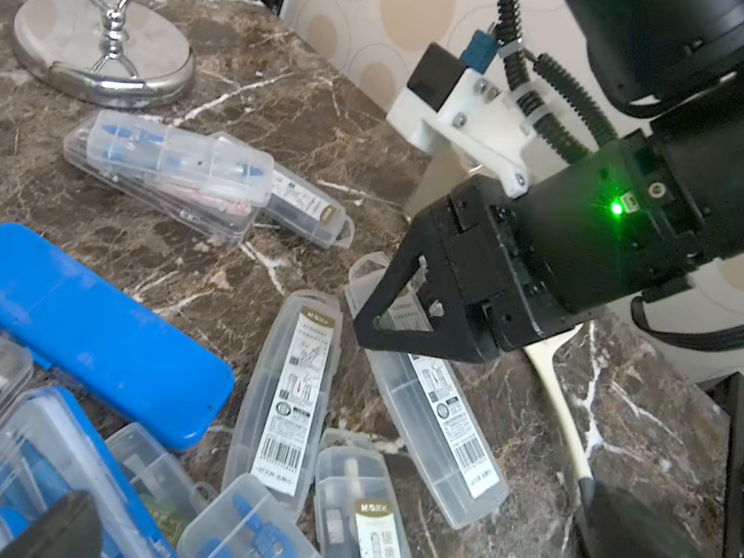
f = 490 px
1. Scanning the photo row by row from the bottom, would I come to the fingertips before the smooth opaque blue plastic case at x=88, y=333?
Yes.
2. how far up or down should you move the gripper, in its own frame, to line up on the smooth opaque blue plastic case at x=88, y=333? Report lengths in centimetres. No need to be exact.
Go 7 cm down.
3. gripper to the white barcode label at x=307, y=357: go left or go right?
Left!
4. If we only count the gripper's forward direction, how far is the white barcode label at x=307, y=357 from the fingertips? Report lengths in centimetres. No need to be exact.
About 17 cm.
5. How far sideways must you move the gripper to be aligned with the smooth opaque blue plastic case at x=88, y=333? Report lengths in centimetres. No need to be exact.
Probably 13 cm to the left.
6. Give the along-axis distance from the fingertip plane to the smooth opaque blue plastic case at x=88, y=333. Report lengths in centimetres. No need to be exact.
Something like 14 cm.
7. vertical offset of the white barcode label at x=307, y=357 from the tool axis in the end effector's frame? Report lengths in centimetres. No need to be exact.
Go 10 cm down.
